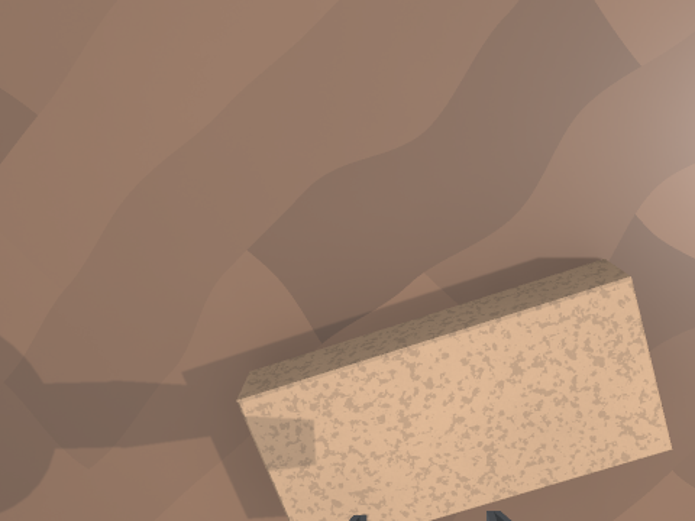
I'd like the distance from the camera to the box near x=462, y=404. In millimeters, please. No need to be exact. about 175 mm
Q: distance between the box near x=462, y=404 and point x=222, y=301, in millimeters? No need to be exact. about 80 mm
How far away does point x=413, y=434 sit from the point where this was shot, in millimeters? No need to be exact. about 178 mm
As seen in the photo, which lies farther from the camera: point x=361, y=38 or point x=86, y=408? point x=86, y=408
Distance of point x=158, y=110 from the lens, in millimeters? No need to be exact. about 179 mm
Tell me how far into the scene point x=626, y=306 sits, measured from the camera. In millimeters, please. No need to be exact. about 166 mm
What depth would a depth sensor at the camera report for point x=692, y=28, in millimeters? No need to be exact. about 167 mm
